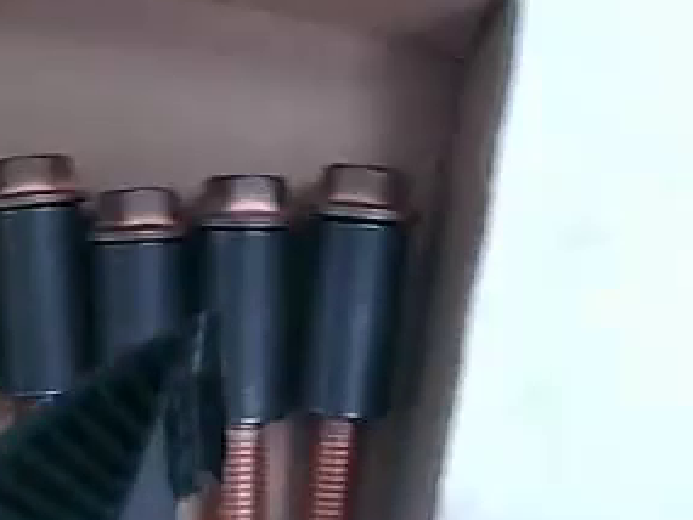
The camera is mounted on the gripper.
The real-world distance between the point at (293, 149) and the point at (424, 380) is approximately 4.9 cm.
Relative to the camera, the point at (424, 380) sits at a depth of 19.6 cm.
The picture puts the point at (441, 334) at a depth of 18.7 cm.
